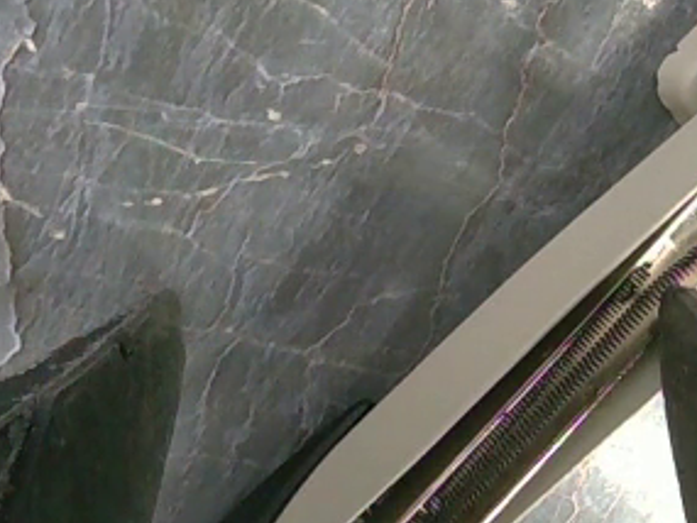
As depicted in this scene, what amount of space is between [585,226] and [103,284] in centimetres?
7.5

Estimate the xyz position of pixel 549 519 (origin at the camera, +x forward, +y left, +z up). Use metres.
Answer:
(0.189, -0.039, -0.050)

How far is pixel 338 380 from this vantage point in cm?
16.7

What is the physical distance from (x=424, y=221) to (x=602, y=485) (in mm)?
69

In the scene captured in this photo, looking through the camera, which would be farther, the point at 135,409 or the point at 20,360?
the point at 20,360

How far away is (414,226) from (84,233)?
0.171ft

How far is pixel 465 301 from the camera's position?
16.7cm

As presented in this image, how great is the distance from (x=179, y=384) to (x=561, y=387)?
58 mm

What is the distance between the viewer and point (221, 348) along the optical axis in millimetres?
161

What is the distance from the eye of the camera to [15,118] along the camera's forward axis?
141 millimetres

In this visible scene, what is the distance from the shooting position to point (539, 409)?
144 mm

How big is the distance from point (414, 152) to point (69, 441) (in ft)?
0.239

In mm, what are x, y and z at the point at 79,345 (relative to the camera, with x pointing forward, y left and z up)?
(125, 34, -10)

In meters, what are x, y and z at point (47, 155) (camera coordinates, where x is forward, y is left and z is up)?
(0.144, 0.044, 0.016)

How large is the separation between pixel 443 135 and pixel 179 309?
0.051m

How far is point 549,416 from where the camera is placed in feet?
0.475

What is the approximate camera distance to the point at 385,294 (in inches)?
6.43

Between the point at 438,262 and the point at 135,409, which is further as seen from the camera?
the point at 438,262

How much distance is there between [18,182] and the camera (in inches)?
5.69

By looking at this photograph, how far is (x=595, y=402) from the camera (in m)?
0.146
